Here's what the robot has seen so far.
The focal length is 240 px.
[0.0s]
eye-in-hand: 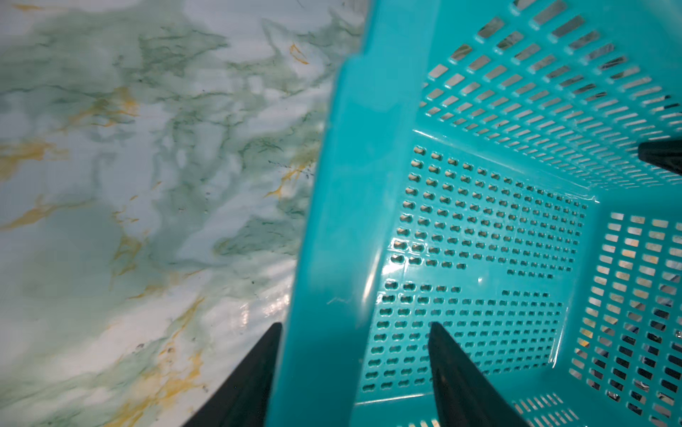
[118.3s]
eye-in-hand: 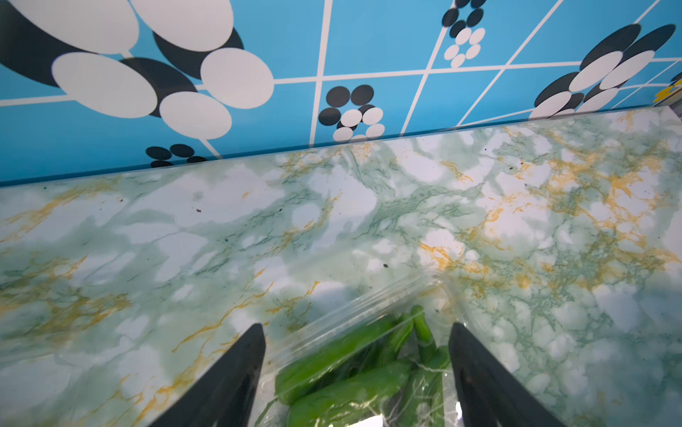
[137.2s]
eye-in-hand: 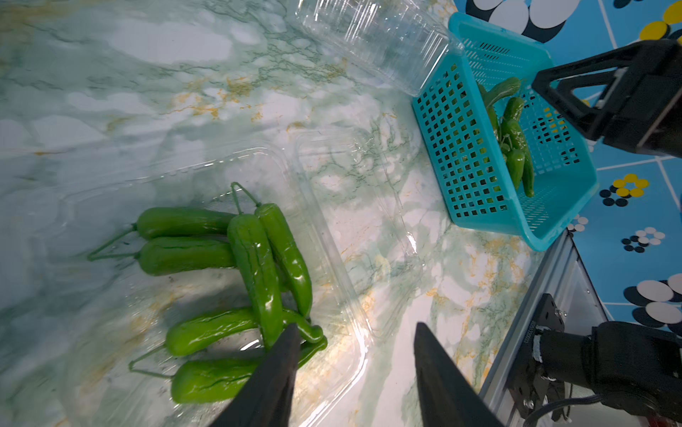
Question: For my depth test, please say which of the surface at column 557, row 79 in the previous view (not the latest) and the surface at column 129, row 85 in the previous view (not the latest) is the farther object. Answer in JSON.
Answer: {"estimate": "surface at column 557, row 79 in the previous view (not the latest)"}

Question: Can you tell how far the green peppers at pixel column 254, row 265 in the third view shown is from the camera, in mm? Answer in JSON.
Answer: {"estimate_mm": 163}

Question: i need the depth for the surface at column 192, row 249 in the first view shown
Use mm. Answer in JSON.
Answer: {"estimate_mm": 128}

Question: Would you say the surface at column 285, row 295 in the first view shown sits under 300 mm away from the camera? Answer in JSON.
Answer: {"estimate": true}

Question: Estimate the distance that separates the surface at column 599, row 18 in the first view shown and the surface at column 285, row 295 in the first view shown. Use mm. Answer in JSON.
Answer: {"estimate_mm": 182}

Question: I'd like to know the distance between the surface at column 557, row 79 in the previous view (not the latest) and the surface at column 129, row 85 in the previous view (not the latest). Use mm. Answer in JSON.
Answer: {"estimate_mm": 468}

